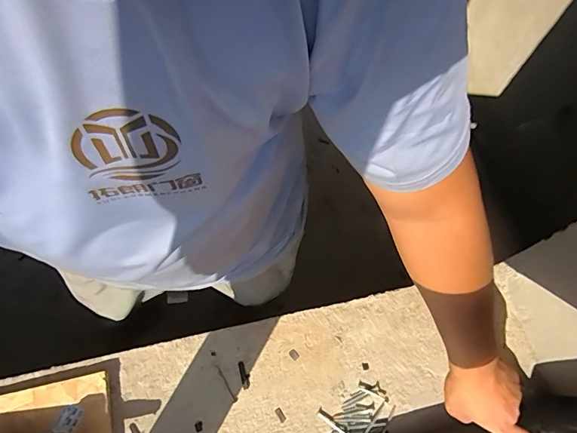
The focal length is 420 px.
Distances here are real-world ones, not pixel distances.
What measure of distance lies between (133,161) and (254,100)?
77 mm

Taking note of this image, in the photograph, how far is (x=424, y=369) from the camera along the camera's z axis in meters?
0.647

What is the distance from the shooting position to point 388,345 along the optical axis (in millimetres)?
660

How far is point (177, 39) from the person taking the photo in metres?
0.183

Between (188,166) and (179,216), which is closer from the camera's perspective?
(188,166)

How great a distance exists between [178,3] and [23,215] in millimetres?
217

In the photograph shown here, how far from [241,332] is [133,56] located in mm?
531

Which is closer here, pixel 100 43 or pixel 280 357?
pixel 100 43

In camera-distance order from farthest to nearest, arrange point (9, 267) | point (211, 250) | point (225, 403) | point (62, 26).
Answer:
point (9, 267) > point (225, 403) > point (211, 250) > point (62, 26)

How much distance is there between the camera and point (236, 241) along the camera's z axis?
1.511 feet

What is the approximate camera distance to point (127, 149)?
22.9 cm

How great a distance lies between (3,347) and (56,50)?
5.399 ft

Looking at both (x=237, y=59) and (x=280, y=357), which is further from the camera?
(x=280, y=357)

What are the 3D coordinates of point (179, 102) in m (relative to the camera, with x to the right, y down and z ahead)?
(-0.054, -0.056, 0.209)

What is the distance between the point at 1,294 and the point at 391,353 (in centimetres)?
145.3

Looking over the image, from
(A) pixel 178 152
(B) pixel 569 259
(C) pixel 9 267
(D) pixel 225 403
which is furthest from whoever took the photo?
(C) pixel 9 267

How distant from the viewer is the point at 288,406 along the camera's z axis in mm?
619

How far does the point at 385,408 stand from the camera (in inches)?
24.46

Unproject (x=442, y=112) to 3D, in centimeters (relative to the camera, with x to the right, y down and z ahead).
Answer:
(9.9, -6.7, 27.2)

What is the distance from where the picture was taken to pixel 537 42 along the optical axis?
1287 mm

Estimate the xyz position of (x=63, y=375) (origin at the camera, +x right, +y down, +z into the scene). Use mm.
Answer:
(-329, 232, 617)

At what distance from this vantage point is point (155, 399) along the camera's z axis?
0.622m

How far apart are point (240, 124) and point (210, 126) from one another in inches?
0.66
